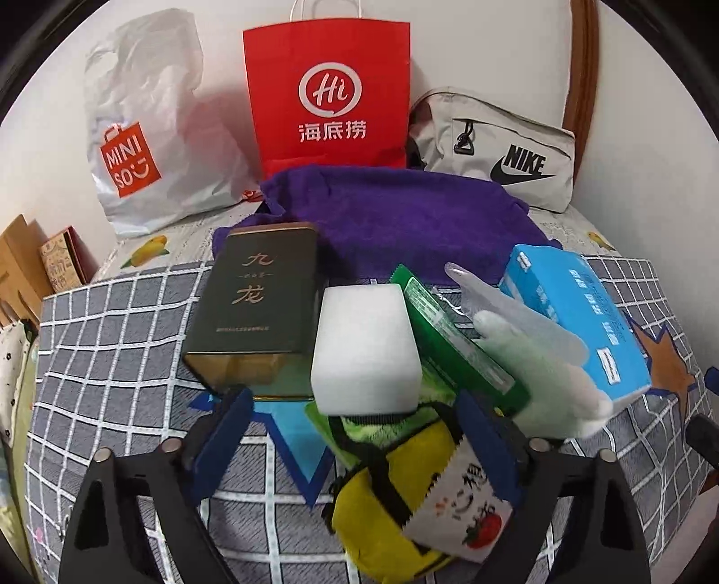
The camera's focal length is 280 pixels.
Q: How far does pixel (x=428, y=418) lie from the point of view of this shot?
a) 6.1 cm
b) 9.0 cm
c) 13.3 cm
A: c)
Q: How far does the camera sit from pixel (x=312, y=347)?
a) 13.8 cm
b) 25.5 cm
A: a)
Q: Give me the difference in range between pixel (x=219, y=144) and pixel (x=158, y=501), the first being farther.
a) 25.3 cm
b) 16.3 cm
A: a)
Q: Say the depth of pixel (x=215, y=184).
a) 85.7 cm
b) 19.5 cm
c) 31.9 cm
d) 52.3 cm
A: c)
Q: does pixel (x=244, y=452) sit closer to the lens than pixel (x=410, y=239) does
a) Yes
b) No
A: a)
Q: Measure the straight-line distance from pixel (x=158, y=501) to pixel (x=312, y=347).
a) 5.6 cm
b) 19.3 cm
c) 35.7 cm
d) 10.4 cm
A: d)
